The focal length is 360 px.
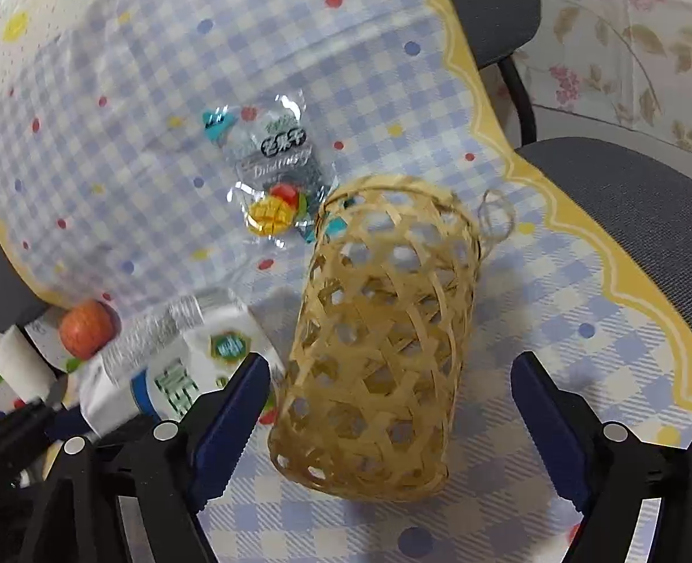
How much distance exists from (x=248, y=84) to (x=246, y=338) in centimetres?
23.1

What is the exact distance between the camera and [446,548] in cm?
11.6

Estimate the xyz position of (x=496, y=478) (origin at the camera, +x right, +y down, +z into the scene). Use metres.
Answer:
(0.063, 0.087, 0.129)

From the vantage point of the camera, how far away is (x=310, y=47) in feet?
0.858

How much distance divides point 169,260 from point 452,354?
338 mm

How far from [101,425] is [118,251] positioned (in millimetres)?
275

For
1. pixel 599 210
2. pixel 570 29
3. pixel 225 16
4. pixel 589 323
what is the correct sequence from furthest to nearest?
1. pixel 570 29
2. pixel 225 16
3. pixel 599 210
4. pixel 589 323

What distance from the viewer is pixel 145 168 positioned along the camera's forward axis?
303mm

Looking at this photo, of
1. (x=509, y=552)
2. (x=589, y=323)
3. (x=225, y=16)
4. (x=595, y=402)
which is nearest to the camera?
(x=509, y=552)

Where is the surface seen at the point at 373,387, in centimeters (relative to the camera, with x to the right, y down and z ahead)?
(0.9, 3.7, 11.9)

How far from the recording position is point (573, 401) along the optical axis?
7.7cm

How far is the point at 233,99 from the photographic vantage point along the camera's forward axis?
0.280m

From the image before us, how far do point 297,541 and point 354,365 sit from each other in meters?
0.100

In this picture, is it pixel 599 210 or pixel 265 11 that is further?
pixel 265 11

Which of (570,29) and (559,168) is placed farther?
(570,29)

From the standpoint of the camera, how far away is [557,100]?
39.0cm

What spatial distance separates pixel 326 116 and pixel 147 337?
24.5 cm

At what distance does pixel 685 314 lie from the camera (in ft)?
0.406

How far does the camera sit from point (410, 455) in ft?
0.352

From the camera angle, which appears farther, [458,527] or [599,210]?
[599,210]

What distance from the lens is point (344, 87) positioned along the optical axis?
0.286m

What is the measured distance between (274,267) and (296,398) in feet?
0.637

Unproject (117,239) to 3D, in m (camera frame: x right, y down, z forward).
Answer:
(-0.252, -0.041, 0.330)
